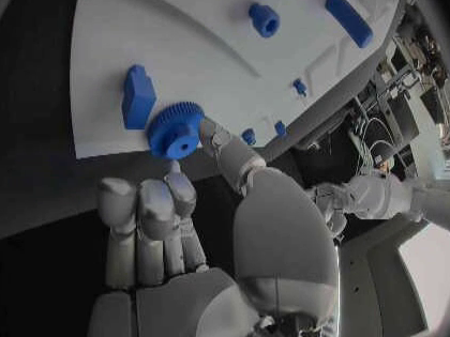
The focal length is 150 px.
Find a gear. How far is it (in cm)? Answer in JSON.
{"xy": [175, 133], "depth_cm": 12.3}
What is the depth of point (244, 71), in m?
0.12
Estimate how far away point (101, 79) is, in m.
0.07
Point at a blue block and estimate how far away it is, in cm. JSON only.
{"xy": [139, 95], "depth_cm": 6.0}
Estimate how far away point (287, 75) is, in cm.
14.1
